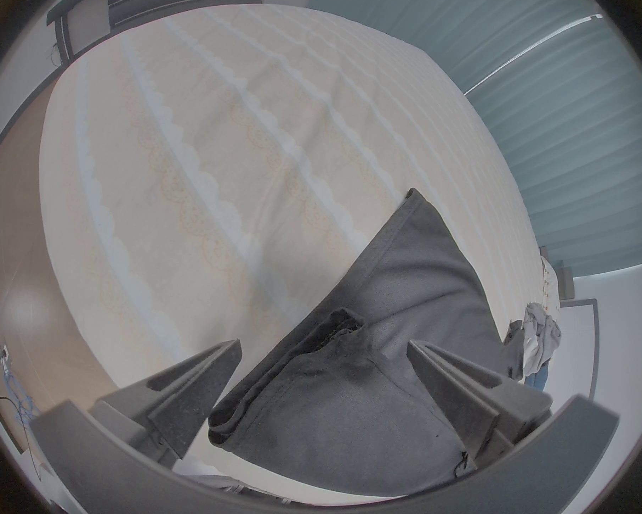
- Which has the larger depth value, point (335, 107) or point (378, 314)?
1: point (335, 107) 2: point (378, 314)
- 1
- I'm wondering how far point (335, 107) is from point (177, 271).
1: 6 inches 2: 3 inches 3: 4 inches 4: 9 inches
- 4
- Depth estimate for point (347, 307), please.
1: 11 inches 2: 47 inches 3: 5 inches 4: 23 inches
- 3
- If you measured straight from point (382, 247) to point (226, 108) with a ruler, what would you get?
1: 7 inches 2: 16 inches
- 1
